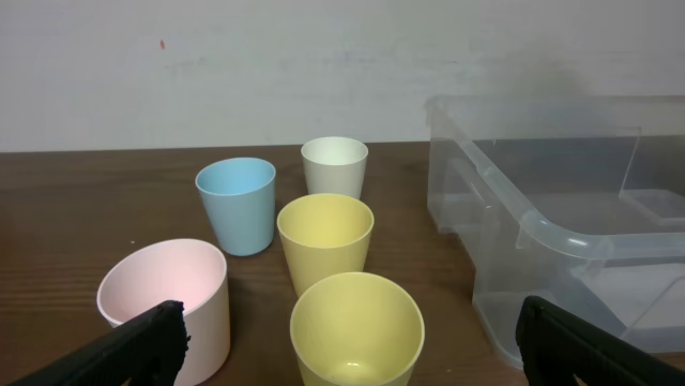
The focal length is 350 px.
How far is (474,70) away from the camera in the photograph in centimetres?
56.0

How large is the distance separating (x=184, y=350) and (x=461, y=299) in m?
0.27

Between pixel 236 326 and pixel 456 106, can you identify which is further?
pixel 456 106

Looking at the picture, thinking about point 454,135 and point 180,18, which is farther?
point 180,18

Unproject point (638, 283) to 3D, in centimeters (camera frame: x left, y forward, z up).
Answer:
(-17.4, 20.4, -5.3)

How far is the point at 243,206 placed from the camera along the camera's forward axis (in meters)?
0.32

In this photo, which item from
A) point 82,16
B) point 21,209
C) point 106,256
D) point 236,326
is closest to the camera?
point 236,326

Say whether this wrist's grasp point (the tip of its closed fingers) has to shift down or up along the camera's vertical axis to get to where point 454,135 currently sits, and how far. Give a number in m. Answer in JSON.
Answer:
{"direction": "up", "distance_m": 0.083}

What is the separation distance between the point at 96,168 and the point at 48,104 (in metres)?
0.13

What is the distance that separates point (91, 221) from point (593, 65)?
30.44 inches

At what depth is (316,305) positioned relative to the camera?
0.22 meters

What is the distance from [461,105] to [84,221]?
0.46 metres

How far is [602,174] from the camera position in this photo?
455 millimetres

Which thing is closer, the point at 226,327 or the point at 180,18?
the point at 226,327

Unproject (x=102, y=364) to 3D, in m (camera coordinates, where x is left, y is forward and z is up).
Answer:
(0.046, 0.065, -0.032)

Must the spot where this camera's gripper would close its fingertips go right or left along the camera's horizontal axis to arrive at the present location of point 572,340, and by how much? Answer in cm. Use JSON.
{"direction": "right", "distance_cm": 4.5}

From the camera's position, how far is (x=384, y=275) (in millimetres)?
342

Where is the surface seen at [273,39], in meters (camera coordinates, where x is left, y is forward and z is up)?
(0.105, 0.510, 0.227)

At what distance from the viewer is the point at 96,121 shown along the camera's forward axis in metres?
0.55

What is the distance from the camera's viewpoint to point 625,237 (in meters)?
0.18

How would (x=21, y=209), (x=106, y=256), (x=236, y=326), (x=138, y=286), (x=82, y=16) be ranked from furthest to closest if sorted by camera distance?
1. (x=82, y=16)
2. (x=21, y=209)
3. (x=106, y=256)
4. (x=236, y=326)
5. (x=138, y=286)

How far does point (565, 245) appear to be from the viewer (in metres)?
0.18

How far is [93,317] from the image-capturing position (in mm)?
290

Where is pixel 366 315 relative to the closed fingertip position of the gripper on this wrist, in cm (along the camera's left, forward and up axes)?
(-1.6, 13.9, -4.9)

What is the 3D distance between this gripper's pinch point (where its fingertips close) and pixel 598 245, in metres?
0.16

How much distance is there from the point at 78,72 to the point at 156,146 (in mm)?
146

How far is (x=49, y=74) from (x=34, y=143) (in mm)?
125
